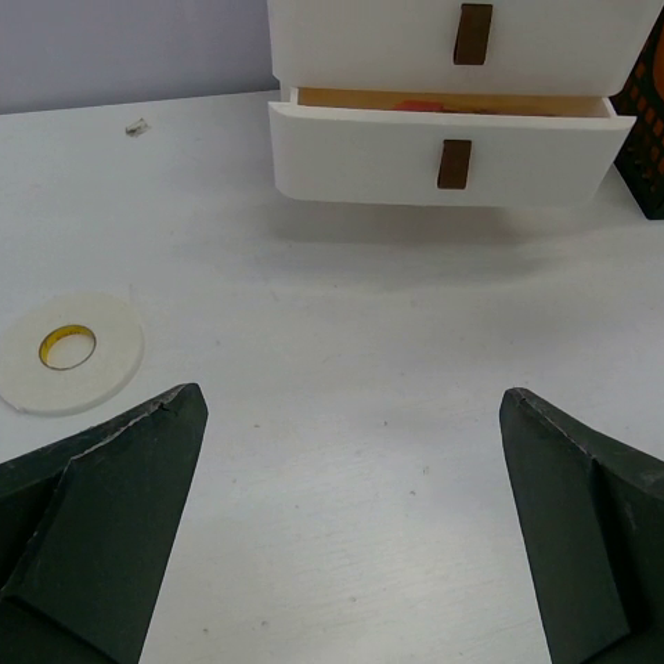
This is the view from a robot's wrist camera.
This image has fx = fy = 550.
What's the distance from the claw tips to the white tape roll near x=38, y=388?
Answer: 346 millimeters
